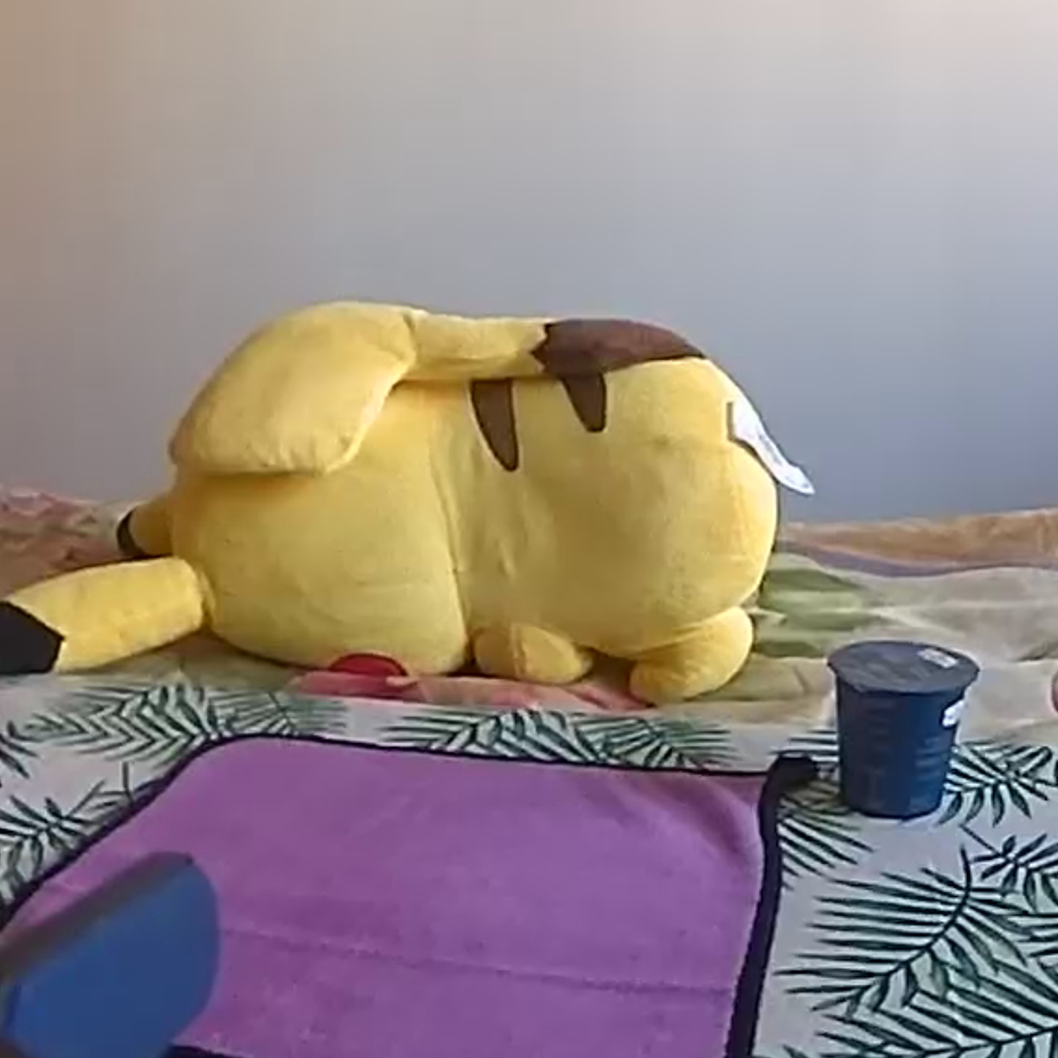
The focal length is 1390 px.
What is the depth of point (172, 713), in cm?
69.5
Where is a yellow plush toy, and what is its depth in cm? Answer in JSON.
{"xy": [417, 487], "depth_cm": 80.5}
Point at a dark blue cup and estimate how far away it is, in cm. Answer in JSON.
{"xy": [894, 691], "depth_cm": 58.9}
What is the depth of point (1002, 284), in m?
1.73
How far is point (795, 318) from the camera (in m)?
1.77
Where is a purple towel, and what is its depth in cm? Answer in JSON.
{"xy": [439, 933], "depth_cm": 48.7}
